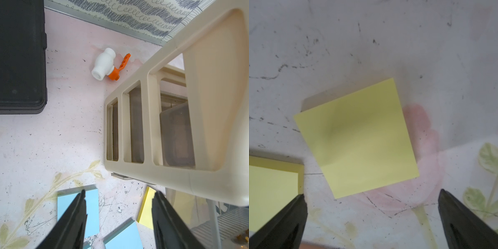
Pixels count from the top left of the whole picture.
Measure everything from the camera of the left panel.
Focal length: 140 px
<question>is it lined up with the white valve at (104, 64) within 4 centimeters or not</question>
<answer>Nope</answer>
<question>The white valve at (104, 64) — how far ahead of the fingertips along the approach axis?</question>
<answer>Roughly 280 millimeters ahead of the tips.</answer>
